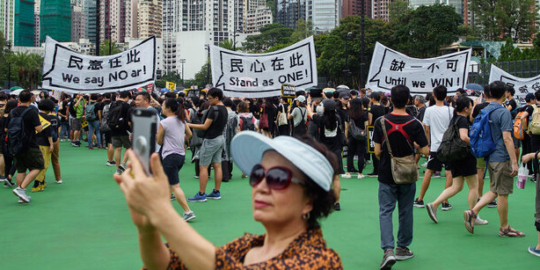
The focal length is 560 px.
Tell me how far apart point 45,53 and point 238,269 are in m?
11.2

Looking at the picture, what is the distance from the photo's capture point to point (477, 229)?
736 centimetres

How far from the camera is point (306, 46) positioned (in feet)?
41.5

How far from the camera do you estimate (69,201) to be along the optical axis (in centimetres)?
968

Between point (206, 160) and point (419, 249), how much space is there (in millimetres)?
4048

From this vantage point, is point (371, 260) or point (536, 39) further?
point (536, 39)

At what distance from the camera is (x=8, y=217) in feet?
27.6

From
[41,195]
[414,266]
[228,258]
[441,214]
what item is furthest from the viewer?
[41,195]

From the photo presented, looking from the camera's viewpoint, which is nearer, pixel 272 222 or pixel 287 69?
pixel 272 222

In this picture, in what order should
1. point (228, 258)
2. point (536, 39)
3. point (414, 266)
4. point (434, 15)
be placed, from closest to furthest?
1. point (228, 258)
2. point (414, 266)
3. point (536, 39)
4. point (434, 15)

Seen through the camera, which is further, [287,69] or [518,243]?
[287,69]

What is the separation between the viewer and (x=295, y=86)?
1291 centimetres

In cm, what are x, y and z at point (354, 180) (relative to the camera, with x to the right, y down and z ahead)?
(180, 97, 1182)

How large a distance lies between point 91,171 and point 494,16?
246 ft

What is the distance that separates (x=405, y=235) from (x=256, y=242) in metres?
4.14

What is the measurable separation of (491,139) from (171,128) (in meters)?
4.42

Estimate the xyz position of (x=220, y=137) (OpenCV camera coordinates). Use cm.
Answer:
(-81, 4, 931)

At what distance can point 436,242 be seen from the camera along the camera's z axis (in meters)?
6.72

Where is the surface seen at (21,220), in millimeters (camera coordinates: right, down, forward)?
(-3514, 1209, 8221)

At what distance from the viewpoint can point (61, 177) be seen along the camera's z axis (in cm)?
1242

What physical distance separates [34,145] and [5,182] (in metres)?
2.14

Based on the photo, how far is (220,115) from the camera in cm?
928

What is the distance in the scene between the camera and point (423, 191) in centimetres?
853
